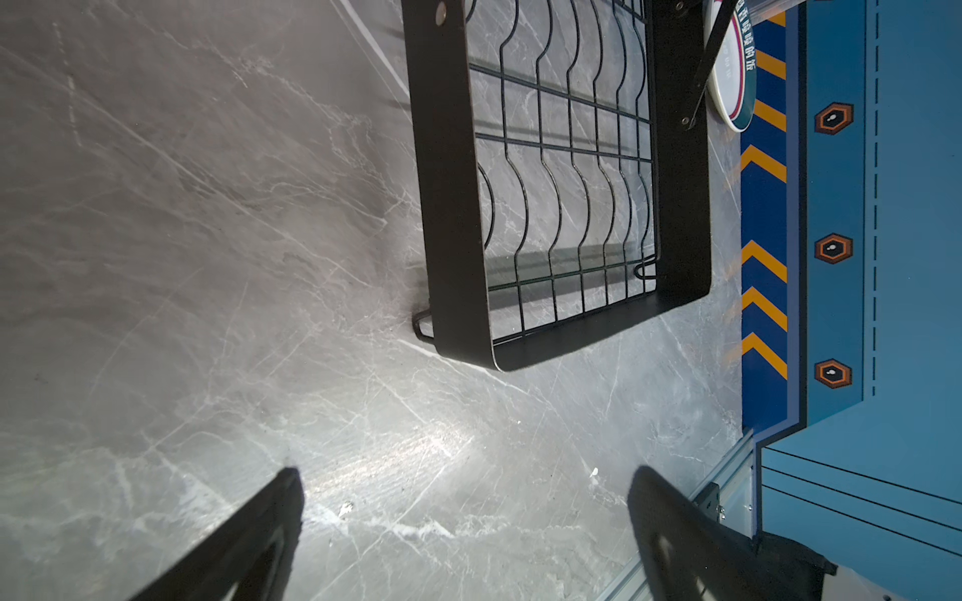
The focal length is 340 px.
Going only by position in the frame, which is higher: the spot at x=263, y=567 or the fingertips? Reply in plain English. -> The fingertips are higher in the frame.
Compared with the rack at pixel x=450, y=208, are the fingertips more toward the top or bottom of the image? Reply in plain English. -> The fingertips are closer to the bottom edge than the rack at pixel x=450, y=208.
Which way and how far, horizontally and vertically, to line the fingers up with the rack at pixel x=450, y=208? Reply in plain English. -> Translate 0.010m to the left and 0.051m up.
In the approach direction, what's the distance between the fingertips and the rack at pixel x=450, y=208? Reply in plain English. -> Around 0.097m to go.
